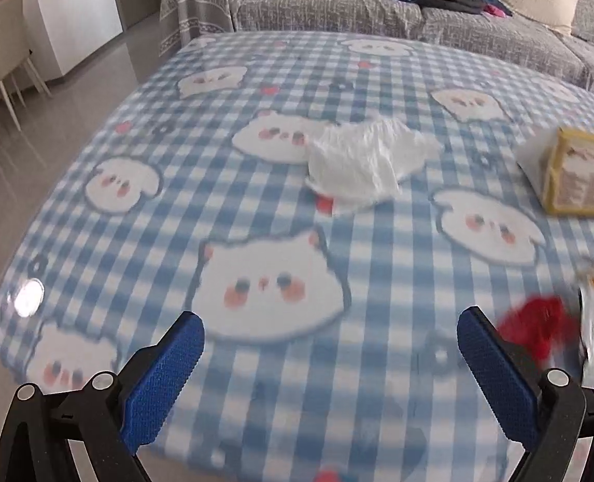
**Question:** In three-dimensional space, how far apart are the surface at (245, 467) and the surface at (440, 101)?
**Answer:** Roughly 40.3 centimetres.

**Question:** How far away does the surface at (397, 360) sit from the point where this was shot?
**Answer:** Roughly 17.4 centimetres.

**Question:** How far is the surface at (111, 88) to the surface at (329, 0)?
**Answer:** Roughly 158.1 centimetres.

